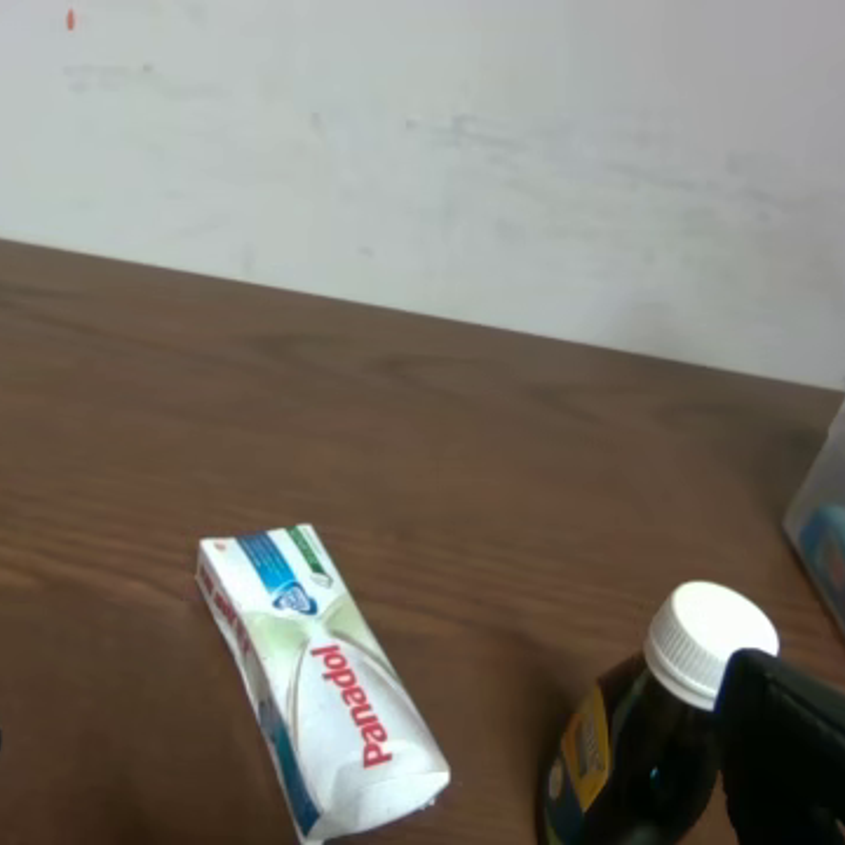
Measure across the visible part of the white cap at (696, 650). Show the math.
Actual size ≈ 3.5 cm
Endpoints: (663, 684), (747, 599)
Apparent size = √((747 - 663)² + (684 - 599)²) = 120 px
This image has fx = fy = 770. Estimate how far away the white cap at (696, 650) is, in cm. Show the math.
Distance = focal length · actual size / apparent size = 770 · 3.5 / 120 = 22.5 cm
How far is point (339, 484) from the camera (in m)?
0.416
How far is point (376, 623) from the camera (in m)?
0.336
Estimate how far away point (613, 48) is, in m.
0.512
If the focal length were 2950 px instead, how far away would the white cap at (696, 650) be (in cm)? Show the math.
Distance = focal length · actual size / apparent size = 2950 · 3.5 / 120 = 86.0 cm
